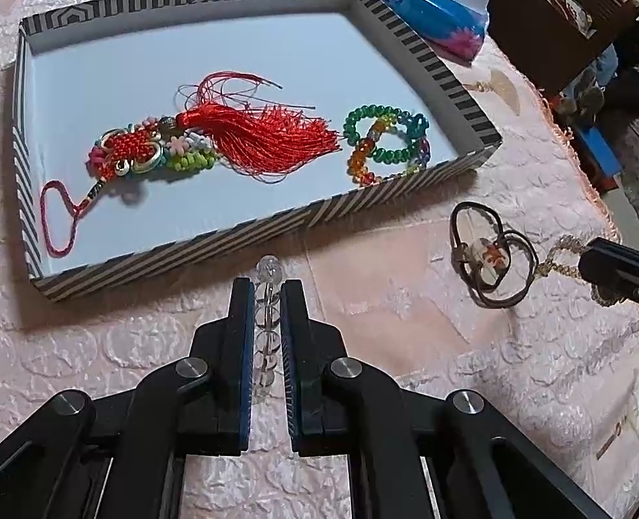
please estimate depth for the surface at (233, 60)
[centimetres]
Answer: Its depth is about 28.1 cm.
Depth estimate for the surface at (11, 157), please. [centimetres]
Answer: Depth: 19.5 cm.
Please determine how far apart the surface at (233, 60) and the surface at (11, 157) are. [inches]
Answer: They're about 7.3 in apart.
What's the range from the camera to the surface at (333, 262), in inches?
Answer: I'd say 9.3 in.
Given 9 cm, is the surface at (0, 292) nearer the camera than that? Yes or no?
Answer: No.
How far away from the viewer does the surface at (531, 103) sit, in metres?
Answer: About 0.398 m from the camera.
